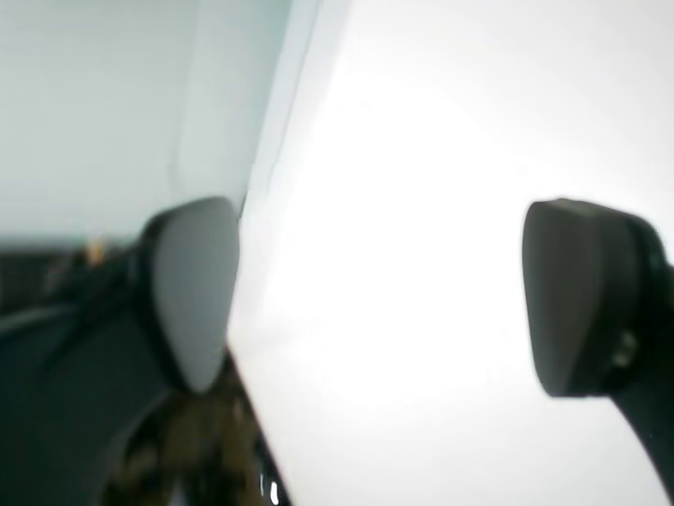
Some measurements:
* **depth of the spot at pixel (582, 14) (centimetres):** 22
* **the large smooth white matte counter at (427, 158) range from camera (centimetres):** 34
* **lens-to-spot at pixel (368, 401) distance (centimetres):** 43
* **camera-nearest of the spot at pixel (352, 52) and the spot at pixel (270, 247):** spot at pixel (352, 52)
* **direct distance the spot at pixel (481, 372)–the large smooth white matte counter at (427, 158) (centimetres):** 16
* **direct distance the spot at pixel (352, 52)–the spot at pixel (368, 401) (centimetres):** 32
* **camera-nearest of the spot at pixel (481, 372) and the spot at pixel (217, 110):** spot at pixel (481, 372)
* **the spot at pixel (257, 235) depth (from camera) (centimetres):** 69
